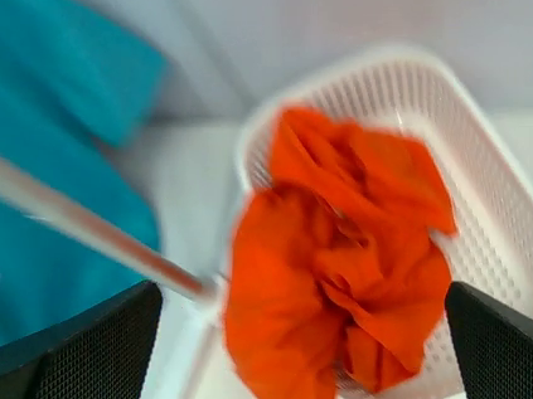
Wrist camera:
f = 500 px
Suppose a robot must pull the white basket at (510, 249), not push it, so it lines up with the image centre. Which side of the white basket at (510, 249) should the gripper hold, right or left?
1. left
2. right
1.
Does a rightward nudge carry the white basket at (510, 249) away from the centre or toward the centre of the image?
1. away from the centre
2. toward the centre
1.
